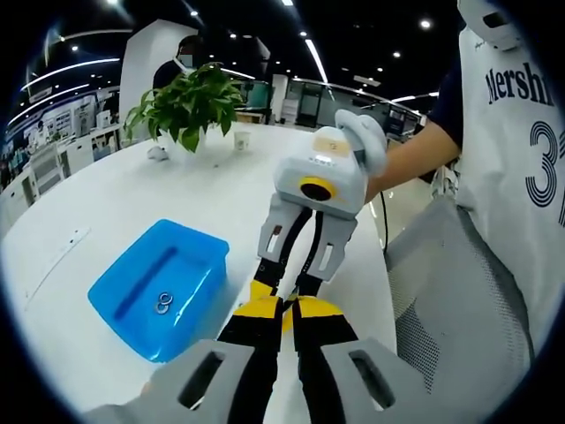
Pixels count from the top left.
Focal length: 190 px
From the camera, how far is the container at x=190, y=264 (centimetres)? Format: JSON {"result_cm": 23.5}
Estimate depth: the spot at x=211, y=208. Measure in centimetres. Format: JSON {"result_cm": 36.3}
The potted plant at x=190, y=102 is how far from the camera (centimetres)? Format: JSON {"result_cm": 37.1}
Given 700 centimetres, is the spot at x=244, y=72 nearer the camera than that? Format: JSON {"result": true}
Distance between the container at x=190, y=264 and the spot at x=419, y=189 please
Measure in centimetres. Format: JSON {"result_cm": 461.1}
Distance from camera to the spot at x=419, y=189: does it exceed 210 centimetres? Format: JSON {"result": true}
